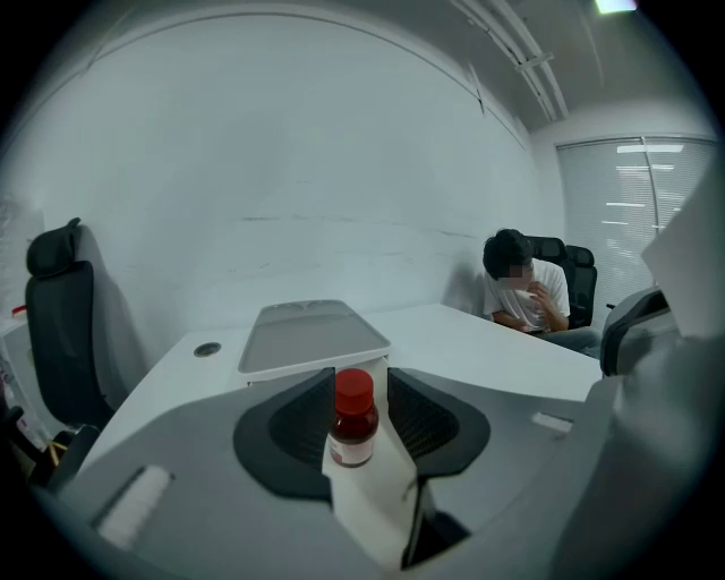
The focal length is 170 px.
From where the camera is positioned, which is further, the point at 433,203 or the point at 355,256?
the point at 433,203

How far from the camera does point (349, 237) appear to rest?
525mm

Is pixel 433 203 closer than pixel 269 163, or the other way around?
pixel 269 163

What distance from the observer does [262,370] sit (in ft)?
0.532

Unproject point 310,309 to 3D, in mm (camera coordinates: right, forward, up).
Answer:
(-111, 359, -47)

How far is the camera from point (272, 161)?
1.266 feet

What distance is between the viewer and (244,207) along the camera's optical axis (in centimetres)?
38.5

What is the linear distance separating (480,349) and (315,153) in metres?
0.695

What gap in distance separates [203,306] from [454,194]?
41.58 inches

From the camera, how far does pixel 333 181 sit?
470 mm

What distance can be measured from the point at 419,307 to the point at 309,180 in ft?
1.912

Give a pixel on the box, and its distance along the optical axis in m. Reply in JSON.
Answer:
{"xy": [312, 338], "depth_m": 0.243}

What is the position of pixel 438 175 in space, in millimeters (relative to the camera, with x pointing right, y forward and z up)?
(333, 630, 495)

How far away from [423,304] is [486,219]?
66.5 centimetres

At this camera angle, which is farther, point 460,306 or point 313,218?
point 460,306

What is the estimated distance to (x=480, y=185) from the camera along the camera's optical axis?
0.767 metres

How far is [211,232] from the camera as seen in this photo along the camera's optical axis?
36.0 centimetres

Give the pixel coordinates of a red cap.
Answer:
[354,390]

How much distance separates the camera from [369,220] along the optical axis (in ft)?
1.777
